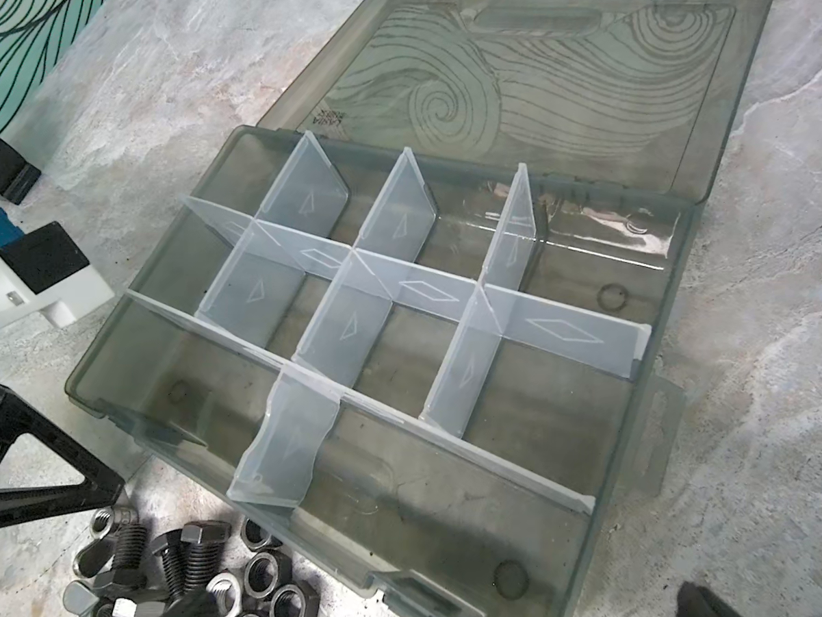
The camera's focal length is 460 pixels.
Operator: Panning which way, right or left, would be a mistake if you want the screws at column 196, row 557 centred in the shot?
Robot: right
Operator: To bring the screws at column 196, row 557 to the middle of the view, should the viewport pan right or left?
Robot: left
